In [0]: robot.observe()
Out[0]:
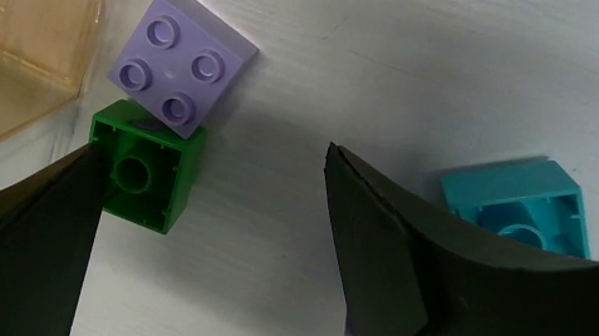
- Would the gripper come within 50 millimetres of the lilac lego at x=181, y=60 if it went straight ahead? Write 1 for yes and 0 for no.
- 1
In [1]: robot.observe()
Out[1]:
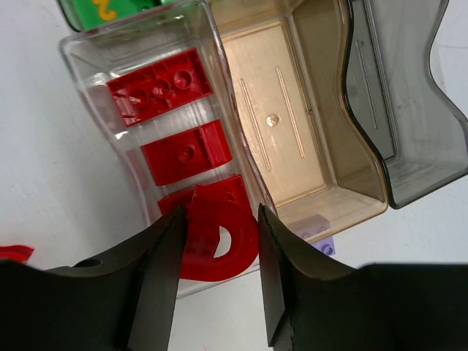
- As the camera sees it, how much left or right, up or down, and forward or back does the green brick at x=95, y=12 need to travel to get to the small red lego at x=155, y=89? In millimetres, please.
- 30 millimetres right; 40 millimetres down; 23 millimetres forward.
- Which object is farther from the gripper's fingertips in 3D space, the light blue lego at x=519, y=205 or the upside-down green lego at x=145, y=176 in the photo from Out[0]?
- The light blue lego.
